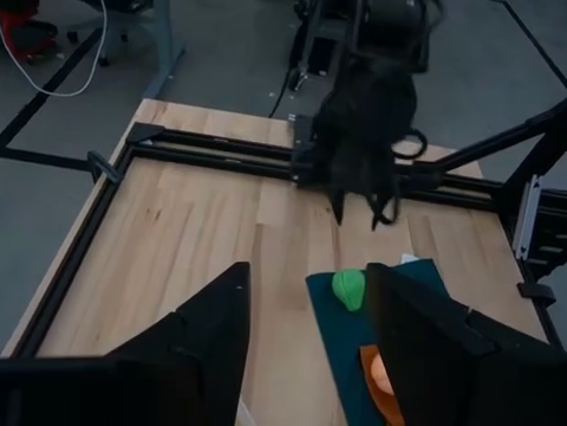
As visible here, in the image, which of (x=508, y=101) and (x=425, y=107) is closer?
(x=425, y=107)

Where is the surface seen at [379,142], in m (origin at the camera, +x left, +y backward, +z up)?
(-0.098, -0.394, 0.072)

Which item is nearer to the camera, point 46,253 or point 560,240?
point 560,240

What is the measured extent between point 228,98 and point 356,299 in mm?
2070

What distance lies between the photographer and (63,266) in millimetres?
546

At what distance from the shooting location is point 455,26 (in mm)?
3664

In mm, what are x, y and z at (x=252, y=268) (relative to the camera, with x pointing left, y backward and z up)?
(50, -603, -87)

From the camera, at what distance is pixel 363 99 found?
37.1 cm

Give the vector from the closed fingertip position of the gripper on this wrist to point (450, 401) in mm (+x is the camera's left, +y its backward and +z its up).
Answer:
(-21, 44, -13)

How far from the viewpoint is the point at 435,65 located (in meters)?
3.048

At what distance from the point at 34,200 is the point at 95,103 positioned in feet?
2.518

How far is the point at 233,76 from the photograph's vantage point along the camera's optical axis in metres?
2.583

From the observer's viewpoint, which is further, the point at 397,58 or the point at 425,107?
the point at 425,107

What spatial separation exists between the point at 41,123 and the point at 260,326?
80.00 inches

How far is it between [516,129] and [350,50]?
390 millimetres

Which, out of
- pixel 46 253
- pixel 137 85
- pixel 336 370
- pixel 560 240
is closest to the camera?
pixel 336 370

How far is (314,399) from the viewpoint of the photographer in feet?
1.600

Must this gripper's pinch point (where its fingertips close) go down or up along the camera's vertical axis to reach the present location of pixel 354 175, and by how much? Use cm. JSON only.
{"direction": "up", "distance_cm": 6.2}

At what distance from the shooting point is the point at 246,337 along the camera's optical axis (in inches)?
3.76

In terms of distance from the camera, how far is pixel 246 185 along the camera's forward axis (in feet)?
2.364

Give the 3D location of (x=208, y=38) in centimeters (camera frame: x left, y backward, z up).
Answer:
(57.1, -288.2, 131.8)

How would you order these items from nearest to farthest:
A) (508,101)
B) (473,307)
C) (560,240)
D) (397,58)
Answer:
1. (397,58)
2. (473,307)
3. (560,240)
4. (508,101)

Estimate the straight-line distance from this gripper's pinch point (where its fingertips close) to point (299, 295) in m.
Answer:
0.486

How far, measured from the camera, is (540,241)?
792mm

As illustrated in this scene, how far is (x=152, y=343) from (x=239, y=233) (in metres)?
0.585

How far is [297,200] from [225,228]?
5.91 inches

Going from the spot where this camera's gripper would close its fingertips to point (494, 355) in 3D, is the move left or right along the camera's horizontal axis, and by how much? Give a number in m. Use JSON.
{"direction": "right", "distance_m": 0.024}
